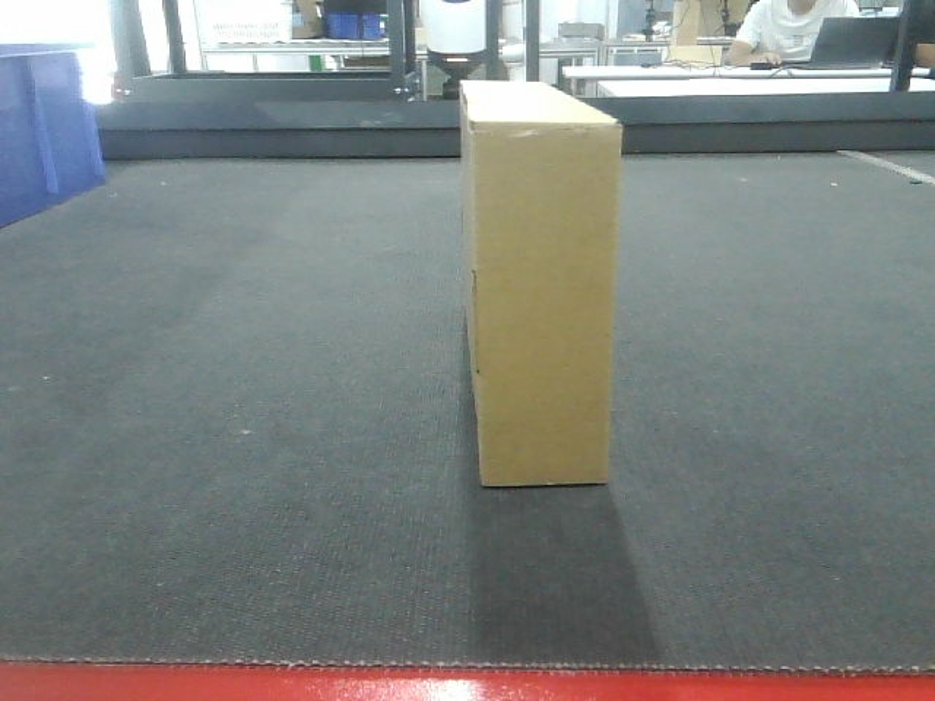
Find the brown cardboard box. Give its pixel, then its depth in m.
(542, 158), 0.256 m
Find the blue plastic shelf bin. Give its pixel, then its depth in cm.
(51, 143), 79.9 cm
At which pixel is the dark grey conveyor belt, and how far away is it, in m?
(238, 415), 0.389 m
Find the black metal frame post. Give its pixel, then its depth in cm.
(402, 82), 177.4 cm
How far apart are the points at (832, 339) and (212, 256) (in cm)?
51.8
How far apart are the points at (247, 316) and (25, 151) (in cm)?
41.6
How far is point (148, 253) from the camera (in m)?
0.68
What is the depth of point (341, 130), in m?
1.04
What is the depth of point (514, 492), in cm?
30.7
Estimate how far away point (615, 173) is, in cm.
25.9
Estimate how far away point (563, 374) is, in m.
0.29
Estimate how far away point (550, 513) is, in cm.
30.0
